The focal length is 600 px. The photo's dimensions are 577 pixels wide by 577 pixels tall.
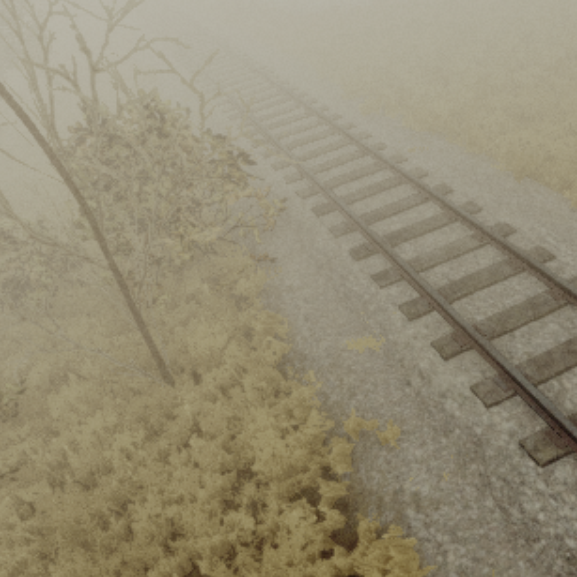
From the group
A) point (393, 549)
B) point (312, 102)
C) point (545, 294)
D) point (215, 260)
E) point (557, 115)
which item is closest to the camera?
point (393, 549)

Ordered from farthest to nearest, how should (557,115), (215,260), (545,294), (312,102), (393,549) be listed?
1. (312,102)
2. (557,115)
3. (215,260)
4. (545,294)
5. (393,549)

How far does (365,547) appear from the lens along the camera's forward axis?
5.97 meters

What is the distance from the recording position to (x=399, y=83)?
771 inches

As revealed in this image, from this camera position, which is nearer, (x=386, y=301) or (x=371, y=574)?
(x=371, y=574)

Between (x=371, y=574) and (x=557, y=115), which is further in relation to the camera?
(x=557, y=115)

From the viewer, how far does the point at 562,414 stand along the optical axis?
6007mm

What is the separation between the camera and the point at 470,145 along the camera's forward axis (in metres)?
13.2

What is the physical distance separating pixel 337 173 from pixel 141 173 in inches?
167

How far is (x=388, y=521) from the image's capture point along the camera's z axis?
6.22m

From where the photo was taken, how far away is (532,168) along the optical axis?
466 inches

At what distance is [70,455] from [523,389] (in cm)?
629

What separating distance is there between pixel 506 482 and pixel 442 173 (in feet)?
25.2

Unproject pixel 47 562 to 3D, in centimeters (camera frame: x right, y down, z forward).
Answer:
(-284, 333, 759)

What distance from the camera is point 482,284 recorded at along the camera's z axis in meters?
8.59

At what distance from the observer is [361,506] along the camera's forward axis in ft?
21.7

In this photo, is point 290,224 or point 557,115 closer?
point 290,224

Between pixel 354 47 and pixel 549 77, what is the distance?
8.50 metres

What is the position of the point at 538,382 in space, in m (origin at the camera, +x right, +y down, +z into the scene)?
(2.98, 1.11, 6.72)

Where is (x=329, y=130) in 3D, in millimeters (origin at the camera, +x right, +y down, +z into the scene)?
(1165, -4012, 15739)

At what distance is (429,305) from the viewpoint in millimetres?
8531

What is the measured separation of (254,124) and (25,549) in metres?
12.8
